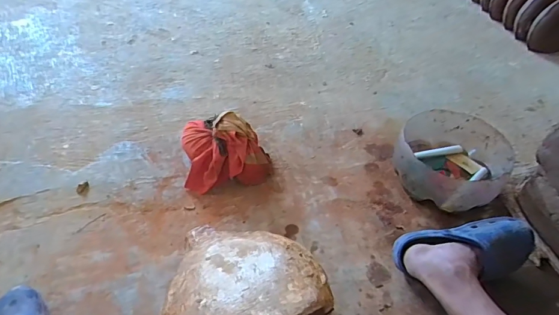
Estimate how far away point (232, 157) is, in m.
0.837
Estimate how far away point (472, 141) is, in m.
0.828
